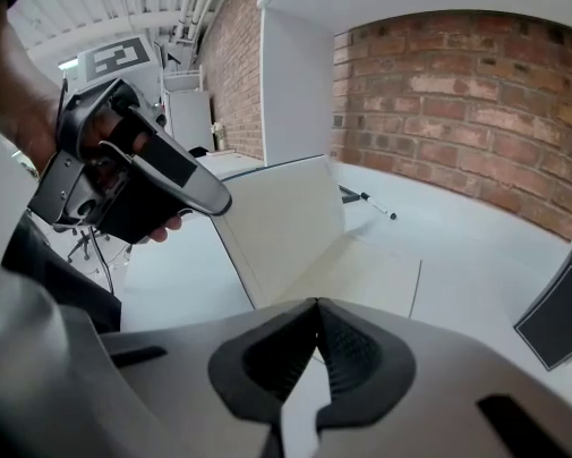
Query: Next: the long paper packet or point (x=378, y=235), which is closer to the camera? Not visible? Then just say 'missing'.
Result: missing
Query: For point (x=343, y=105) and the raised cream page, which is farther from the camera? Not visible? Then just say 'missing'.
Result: Point (x=343, y=105)
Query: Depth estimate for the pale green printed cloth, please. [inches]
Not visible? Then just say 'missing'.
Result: missing
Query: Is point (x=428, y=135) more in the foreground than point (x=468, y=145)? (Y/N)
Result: N
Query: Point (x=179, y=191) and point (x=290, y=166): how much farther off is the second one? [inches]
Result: Approx. 3.8 inches
